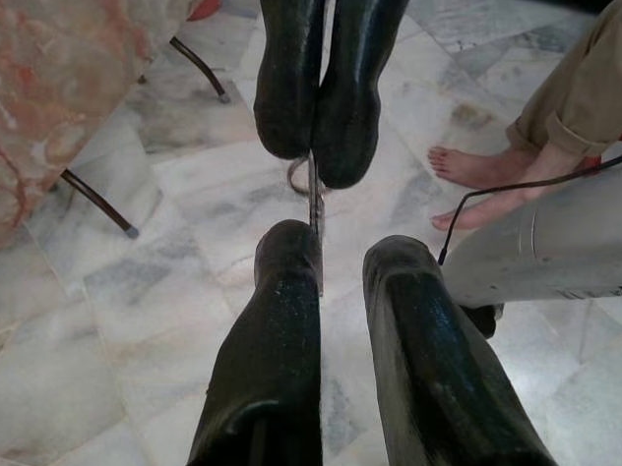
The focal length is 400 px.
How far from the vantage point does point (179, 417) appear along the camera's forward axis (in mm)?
806

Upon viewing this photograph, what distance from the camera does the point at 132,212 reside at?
1005mm

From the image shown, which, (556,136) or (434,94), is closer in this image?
(556,136)

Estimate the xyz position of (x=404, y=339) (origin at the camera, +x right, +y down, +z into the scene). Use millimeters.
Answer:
(15, 17, 65)

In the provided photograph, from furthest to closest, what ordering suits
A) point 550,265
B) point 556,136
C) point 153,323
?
point 153,323, point 556,136, point 550,265

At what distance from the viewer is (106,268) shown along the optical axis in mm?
945

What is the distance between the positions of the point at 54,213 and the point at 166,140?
34.0 cm

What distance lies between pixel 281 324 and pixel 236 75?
4.108ft

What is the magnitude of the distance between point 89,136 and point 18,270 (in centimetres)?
40.3

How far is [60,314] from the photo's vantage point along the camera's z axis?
90.3 cm

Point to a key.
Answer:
(315, 208)

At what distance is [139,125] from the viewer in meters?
1.123

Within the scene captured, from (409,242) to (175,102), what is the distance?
119.7 cm

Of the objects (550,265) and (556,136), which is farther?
(556,136)

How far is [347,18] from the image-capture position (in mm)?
97

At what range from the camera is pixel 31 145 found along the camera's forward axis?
0.701 meters

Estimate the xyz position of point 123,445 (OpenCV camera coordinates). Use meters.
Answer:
(-0.373, 0.424, 0.788)

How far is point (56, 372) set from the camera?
851 millimetres
